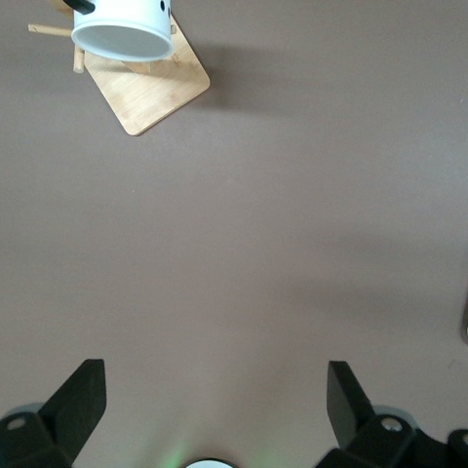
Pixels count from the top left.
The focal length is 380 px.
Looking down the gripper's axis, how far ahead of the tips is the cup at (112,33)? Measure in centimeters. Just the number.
19.5
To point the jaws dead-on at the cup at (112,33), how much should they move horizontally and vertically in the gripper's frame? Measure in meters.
left: 0.105, up: 0.231
